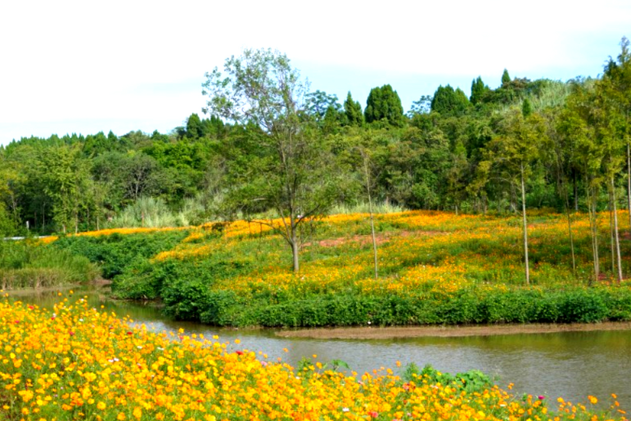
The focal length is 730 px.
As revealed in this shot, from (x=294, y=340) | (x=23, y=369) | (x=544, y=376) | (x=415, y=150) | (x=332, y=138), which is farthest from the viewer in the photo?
(x=415, y=150)

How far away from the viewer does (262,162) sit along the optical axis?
24337 mm

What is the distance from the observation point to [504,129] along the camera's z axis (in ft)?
117

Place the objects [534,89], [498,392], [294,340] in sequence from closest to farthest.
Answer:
[498,392] < [294,340] < [534,89]

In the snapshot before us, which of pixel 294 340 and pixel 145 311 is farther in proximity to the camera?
pixel 145 311

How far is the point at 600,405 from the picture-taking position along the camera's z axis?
33.9 ft

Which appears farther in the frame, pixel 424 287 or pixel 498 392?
pixel 424 287

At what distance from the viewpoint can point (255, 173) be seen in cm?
2456

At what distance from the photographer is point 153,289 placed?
89.5 feet

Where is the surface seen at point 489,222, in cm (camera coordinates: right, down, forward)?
(755, 52, 3230)

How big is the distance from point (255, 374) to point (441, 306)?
1305cm

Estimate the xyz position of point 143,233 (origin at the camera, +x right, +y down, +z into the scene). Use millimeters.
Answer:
(-9818, 1323, 41490)

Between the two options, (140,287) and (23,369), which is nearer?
(23,369)

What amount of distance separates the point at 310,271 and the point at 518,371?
11.9 meters

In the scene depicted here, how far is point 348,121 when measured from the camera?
6676 cm

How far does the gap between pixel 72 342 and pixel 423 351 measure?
1006 centimetres

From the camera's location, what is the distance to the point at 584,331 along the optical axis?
57.2 ft

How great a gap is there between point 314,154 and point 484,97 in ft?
149

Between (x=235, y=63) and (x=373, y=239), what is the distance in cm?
737

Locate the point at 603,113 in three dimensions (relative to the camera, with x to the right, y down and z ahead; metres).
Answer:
(8.24, -2.79, 21.56)

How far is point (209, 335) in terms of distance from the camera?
756 inches

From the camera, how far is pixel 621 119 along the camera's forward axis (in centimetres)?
2157

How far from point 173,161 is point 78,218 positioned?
41.5ft
